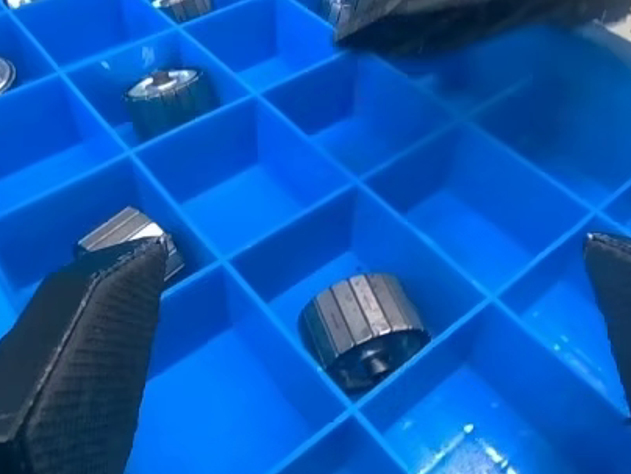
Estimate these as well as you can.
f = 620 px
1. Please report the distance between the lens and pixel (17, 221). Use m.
0.196 m.
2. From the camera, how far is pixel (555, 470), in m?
0.182 m.
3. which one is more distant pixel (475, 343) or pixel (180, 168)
Pixel (180, 168).
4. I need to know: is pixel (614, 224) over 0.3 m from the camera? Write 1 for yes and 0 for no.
0
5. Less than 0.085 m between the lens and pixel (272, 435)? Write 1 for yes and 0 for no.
0
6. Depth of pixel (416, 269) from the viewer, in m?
0.202 m.
